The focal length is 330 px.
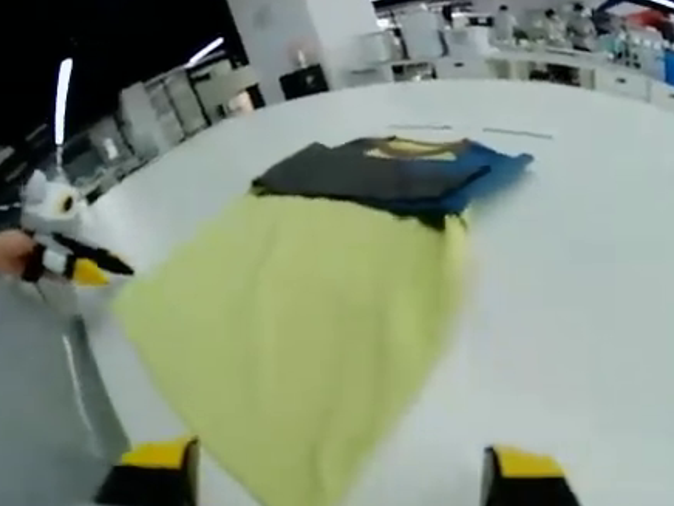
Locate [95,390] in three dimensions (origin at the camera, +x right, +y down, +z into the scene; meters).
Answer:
(-0.227, 0.120, 0.220)

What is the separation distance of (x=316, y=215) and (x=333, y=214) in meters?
0.02

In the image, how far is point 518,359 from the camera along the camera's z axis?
0.15 metres

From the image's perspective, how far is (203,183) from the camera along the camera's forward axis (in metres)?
0.64

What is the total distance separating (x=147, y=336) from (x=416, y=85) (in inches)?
41.29

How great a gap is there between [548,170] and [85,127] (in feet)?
21.02

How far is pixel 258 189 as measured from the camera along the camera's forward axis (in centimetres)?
46.3

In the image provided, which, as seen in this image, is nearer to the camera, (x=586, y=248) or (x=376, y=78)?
(x=586, y=248)

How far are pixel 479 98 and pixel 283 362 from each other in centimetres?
75.1

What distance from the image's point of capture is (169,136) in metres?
5.13

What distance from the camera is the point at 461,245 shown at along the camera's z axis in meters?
0.23

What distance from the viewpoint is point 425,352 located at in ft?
0.56

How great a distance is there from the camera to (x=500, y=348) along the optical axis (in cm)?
16.0

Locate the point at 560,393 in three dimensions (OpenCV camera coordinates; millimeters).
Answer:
(115, 68, 125)

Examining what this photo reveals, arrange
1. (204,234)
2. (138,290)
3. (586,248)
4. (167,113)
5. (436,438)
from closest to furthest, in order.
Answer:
1. (436,438)
2. (586,248)
3. (138,290)
4. (204,234)
5. (167,113)

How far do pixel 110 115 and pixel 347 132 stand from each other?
6.03 meters

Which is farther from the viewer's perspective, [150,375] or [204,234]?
[204,234]

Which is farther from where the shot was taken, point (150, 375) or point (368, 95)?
point (368, 95)

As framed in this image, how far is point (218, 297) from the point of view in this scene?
275mm

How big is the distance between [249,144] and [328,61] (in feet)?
7.50

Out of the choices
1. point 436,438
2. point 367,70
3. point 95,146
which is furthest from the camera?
point 95,146

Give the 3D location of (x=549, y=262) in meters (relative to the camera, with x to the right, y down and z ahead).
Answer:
(0.155, 0.002, 0.201)

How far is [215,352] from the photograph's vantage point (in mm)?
220
